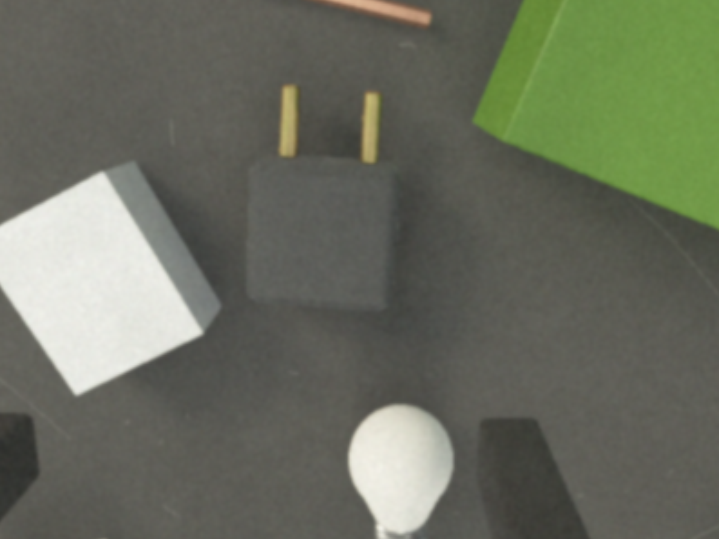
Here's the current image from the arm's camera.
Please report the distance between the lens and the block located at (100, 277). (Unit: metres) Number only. 0.155
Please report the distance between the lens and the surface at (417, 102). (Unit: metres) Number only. 0.158
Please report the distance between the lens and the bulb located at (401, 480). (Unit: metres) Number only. 0.159
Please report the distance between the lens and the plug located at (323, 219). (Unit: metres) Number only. 0.150
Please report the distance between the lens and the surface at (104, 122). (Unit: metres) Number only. 0.163
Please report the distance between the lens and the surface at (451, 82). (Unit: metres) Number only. 0.156
